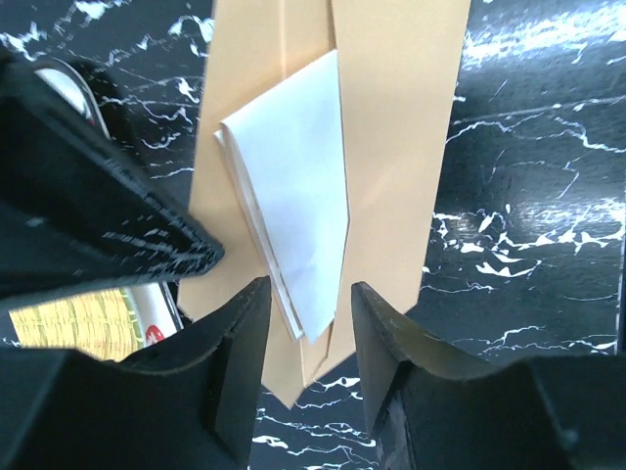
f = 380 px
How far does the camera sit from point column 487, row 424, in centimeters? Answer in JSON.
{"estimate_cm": 3.8}
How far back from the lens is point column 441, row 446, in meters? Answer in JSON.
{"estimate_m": 0.051}
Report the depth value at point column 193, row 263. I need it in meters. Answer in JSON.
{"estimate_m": 0.129}
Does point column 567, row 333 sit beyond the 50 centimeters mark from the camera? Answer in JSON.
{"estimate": false}
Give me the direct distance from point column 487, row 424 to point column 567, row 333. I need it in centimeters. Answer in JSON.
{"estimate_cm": 27.8}
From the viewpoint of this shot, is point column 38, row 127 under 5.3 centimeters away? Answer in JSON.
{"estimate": false}
